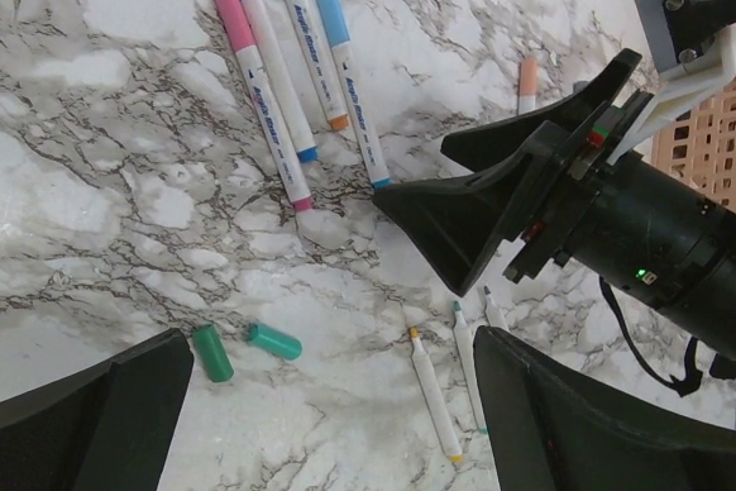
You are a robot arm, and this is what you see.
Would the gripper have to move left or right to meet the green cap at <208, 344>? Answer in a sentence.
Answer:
With the gripper as reference, the green cap at <208, 344> sits to the left.
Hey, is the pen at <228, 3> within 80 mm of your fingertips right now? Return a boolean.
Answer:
False
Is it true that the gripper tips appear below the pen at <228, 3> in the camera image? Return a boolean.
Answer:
True.
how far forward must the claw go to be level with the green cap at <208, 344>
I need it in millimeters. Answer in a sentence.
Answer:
Along the gripper's pointing direction, the green cap at <208, 344> lies ahead of the fingertips by 58 mm.
